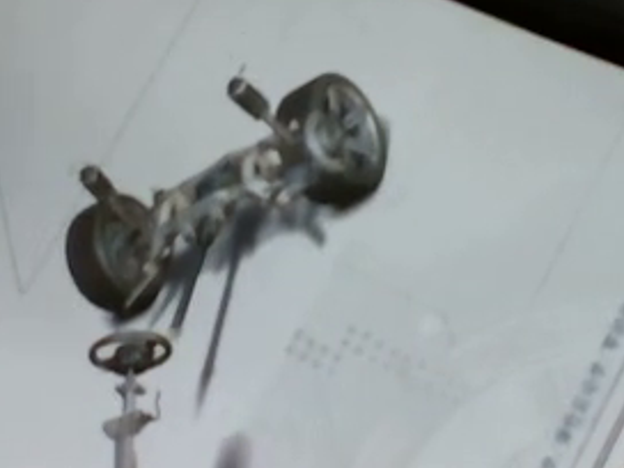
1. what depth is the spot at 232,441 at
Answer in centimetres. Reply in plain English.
The camera sees the spot at 232,441 at a depth of 23.9 cm.
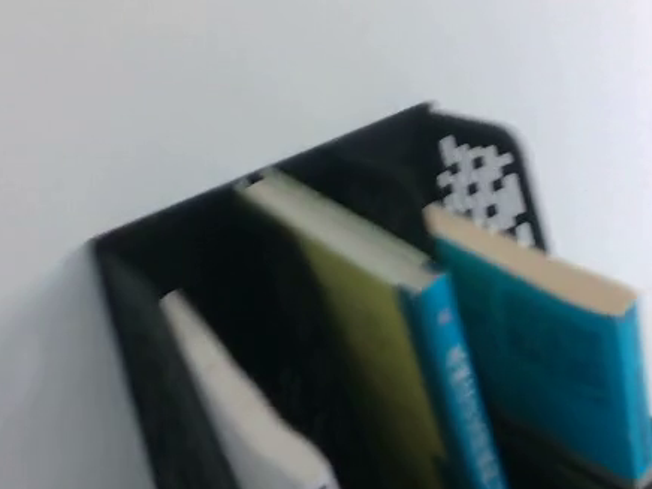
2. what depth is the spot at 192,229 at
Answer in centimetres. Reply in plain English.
The camera sees the spot at 192,229 at a depth of 52.1 cm.
